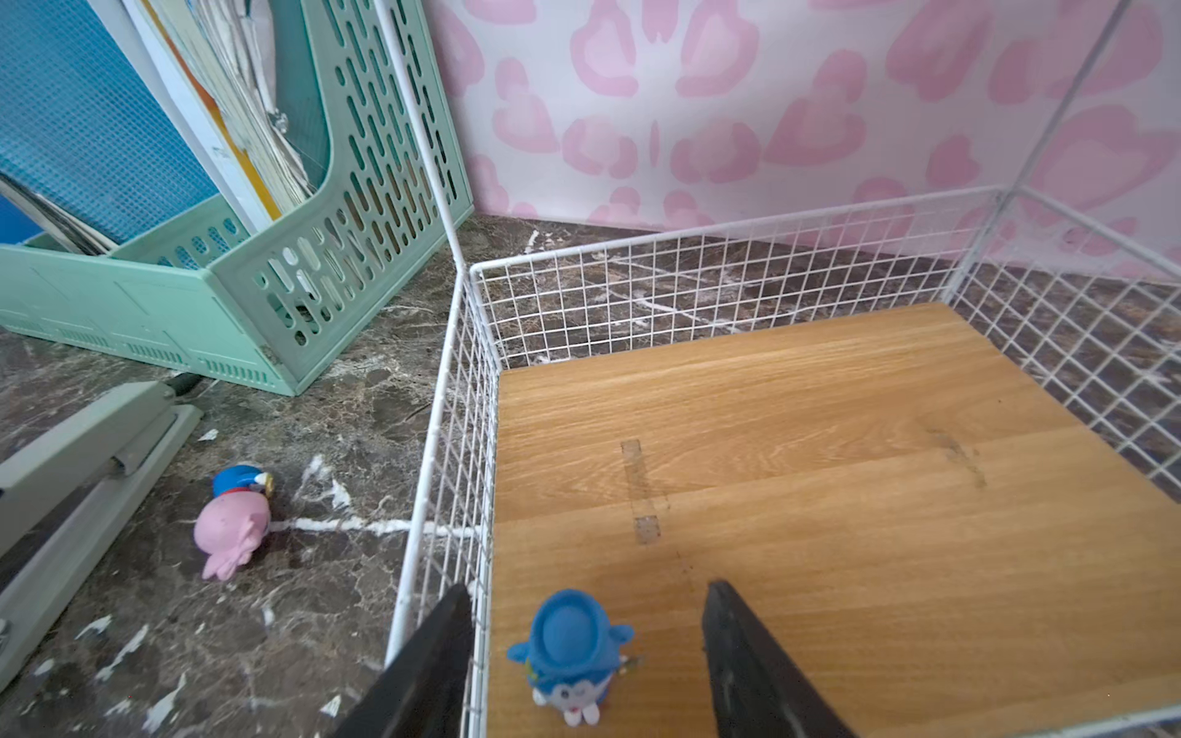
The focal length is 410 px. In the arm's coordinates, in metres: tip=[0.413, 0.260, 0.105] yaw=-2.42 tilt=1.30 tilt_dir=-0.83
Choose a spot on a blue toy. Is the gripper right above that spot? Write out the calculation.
Blue toy: at (572, 653)
Going straight down, the gripper lands at: (599, 655)
Offset right in the picture ≈ -0.008 m
Offset up in the picture ≈ 0.000 m
Picture right, in the arm's axes = (cos(yaw), sin(yaw)) = (cos(-2.42), sin(-2.42)) = (-0.751, -0.661)
Picture up, in the arm's axes = (-sin(yaw), cos(yaw)) = (0.661, -0.751)
Move = offset right × picture right + offset up × picture up = -0.008 × (-0.751, -0.661) + 0.000 × (0.661, -0.751) = (0.006, 0.005) m
Target = tip + move = (0.413, 0.260) + (0.006, 0.005) = (0.419, 0.265) m
Distance to move = √(0.006² + 0.005²) = 0.008 m
Lined up (within 0.02 m)? 0.008 < 0.02, so yes
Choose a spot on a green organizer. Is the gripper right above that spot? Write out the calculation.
Green organizer: at (269, 320)
Going straight down, the gripper lands at: (599, 655)
Offset right in the picture ≈ -0.198 m
Offset up in the picture ≈ 0.168 m
Picture right, in the arm's axes = (cos(yaw), sin(yaw)) = (cos(-2.42), sin(-2.42)) = (-0.751, -0.661)
Picture up, in the arm's axes = (-sin(yaw), cos(yaw)) = (0.661, -0.751)
Move = offset right × picture right + offset up × picture up = -0.198 × (-0.751, -0.661) + 0.168 × (0.661, -0.751) = (0.260, 0.005) m
Target = tip + move = (0.413, 0.260) + (0.260, 0.005) = (0.673, 0.265) m
Distance to move = √(0.260² + 0.005²) = 0.260 m
Lined up (within 0.02 m)? 0.260 ≥ 0.02, so no
